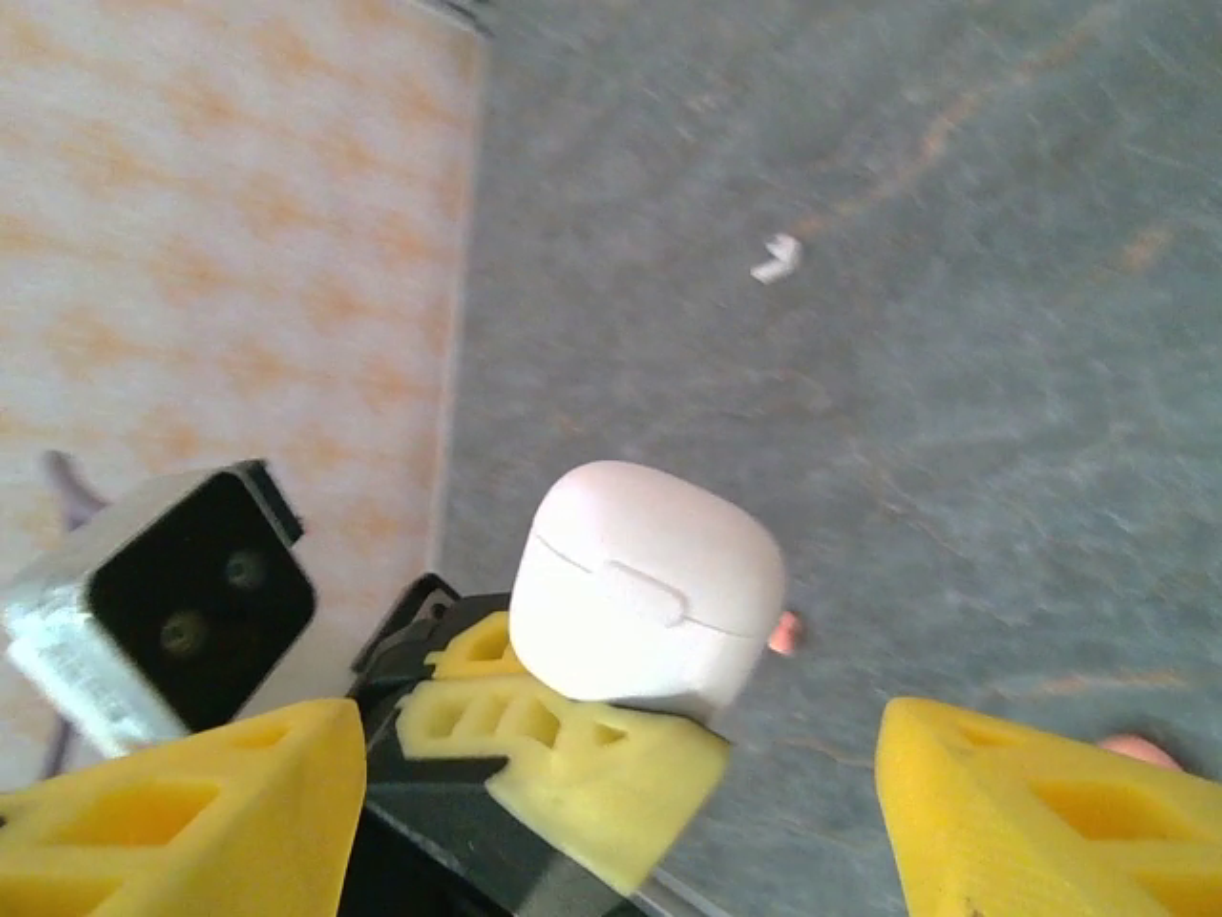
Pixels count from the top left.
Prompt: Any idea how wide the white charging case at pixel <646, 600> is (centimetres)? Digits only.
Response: 4.3

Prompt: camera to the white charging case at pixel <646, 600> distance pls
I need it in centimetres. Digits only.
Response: 11.9

